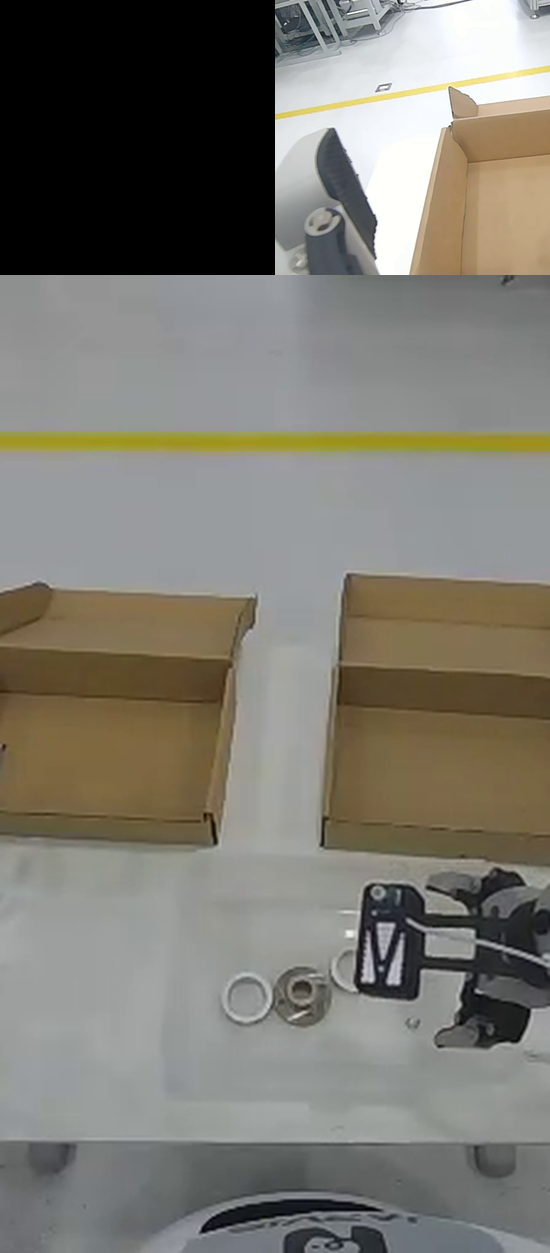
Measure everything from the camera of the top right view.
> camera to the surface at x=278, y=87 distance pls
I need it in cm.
317.1 centimetres.
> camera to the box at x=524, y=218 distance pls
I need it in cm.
29.6 centimetres.
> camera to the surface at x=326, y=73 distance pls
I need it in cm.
307.0 centimetres.
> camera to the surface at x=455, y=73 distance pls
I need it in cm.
225.0 centimetres.
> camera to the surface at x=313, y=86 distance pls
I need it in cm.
293.2 centimetres.
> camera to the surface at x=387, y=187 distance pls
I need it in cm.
42.1 centimetres.
